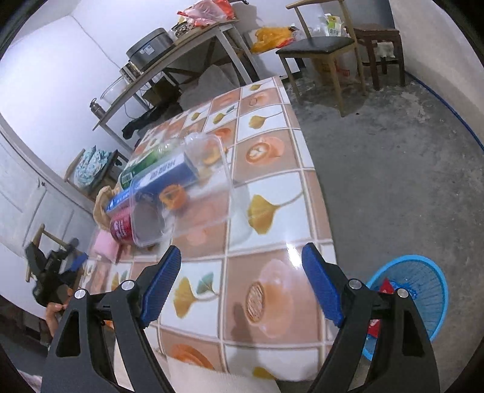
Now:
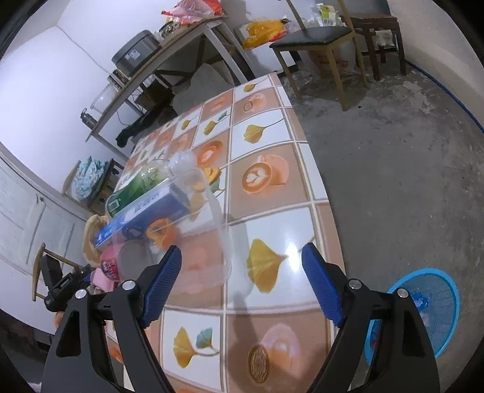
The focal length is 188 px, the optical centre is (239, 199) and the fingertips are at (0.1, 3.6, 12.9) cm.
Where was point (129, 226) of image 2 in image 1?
[143, 191]
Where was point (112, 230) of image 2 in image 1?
[127, 195]
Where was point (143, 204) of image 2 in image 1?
[159, 171]
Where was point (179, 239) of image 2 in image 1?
[188, 202]
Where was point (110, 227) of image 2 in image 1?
[124, 193]
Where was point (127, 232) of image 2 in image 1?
[140, 197]
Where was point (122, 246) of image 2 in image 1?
[136, 205]
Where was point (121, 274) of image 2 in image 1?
[134, 229]
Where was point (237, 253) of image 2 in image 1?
[239, 207]
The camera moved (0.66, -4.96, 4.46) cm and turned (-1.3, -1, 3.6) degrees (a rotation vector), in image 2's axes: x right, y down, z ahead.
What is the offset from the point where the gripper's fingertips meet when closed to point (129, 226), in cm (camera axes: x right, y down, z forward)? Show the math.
In image 1: (143, 191)
Lens distortion: too large to triangulate
Depth: about 24.3 cm
Right of the camera: about -16.5 cm
Down from the camera: about 4.0 cm
From the fingertips = (right, down, depth) - fingertips = (-16.5, 4.0, 24.3) - (0.1, 3.6, 12.9) = (-16.6, 0.4, 11.4) cm
Is that point where the fingertips would close? no
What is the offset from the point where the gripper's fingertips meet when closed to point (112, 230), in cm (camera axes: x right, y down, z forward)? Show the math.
In image 1: (127, 195)
Lens distortion: too large to triangulate
Depth: about 24.9 cm
Right of the camera: about -20.6 cm
Down from the camera: about 5.0 cm
From the fingertips = (right, down, depth) - fingertips = (-20.6, 5.0, 24.9) - (0.1, 3.6, 12.9) = (-20.7, 1.4, 12.0) cm
Is that point where the fingertips would close? no
